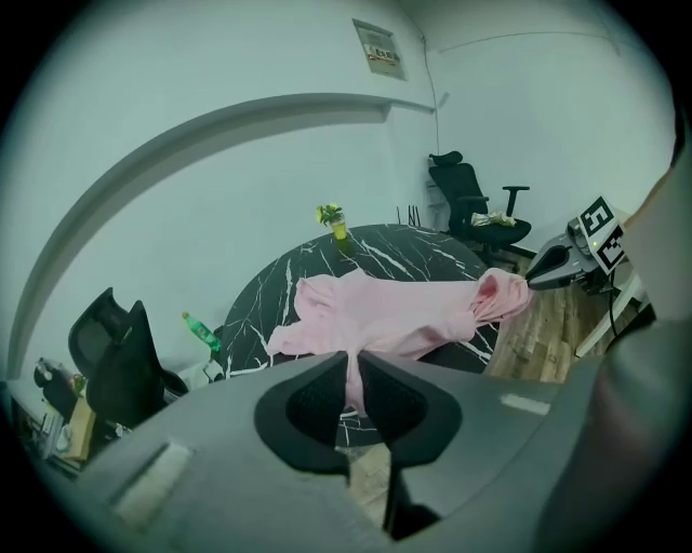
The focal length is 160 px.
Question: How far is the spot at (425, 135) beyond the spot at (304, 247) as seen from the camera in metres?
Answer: About 0.446 m.

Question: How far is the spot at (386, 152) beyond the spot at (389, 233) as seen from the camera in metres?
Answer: About 0.527 m.

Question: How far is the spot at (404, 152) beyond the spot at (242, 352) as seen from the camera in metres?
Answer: About 0.848 m.

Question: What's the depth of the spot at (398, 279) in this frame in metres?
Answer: About 0.413 m.

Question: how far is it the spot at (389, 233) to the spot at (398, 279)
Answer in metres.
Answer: About 0.296 m.

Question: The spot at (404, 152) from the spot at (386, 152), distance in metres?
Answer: About 0.163 m.

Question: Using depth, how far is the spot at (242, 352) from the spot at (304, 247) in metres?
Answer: About 0.520 m.

